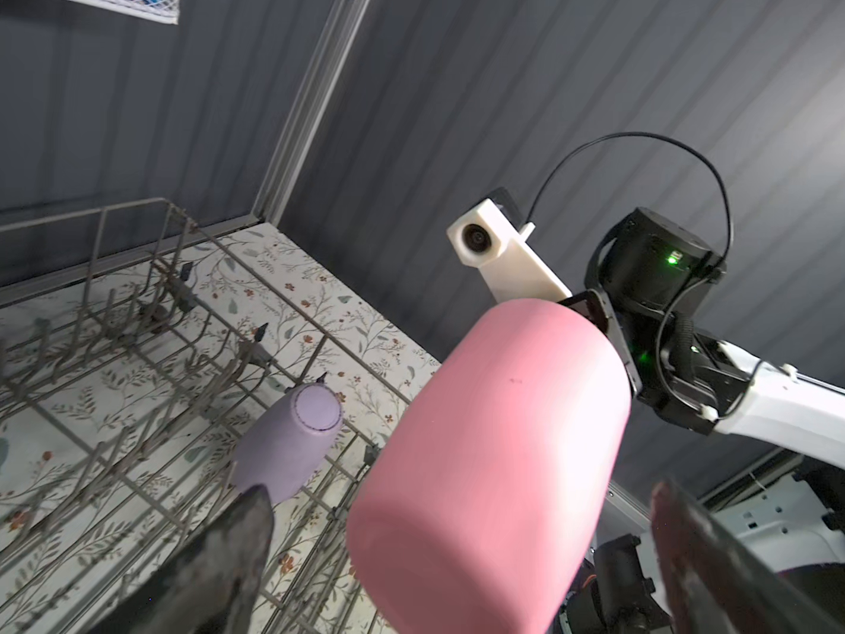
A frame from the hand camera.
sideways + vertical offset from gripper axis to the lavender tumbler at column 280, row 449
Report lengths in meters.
left by 0.162, then down by 0.203

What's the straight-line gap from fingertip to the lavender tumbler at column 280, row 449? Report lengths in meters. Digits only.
0.323

